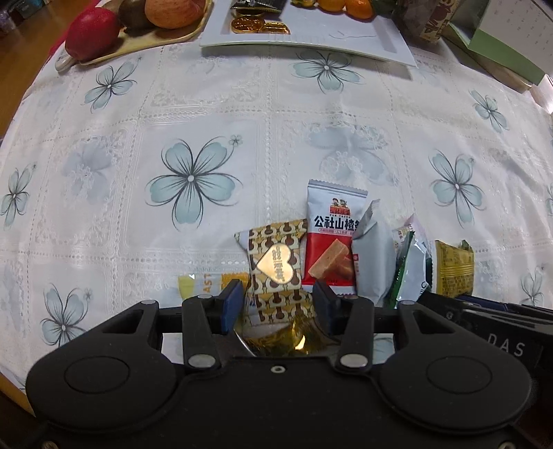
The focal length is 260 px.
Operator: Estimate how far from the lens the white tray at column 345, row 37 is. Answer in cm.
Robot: It's about 25 centimeters away.
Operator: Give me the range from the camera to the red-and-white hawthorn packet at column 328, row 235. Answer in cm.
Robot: Estimated at 18 centimeters.
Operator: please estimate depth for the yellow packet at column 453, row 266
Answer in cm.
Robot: Its depth is about 17 centimeters.
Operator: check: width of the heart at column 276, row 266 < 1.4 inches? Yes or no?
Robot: Yes
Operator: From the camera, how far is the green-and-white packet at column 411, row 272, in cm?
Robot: Its depth is about 16 centimeters.
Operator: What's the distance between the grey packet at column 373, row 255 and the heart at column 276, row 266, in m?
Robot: It comes to 0.07 meters.
